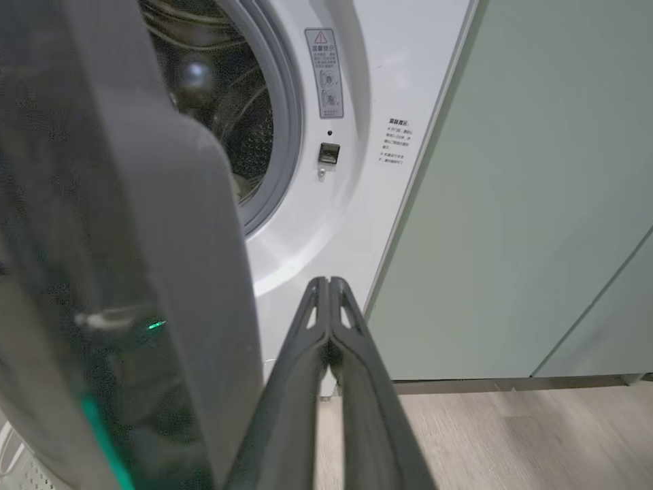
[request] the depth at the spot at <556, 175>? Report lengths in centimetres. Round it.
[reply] 40
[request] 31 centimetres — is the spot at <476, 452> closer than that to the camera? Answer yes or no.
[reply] no
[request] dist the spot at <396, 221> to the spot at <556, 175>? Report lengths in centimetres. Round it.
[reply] 21
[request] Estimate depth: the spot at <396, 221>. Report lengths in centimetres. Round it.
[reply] 41
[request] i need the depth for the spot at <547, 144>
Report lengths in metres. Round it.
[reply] 0.37
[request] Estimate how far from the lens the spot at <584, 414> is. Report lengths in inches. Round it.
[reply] 30
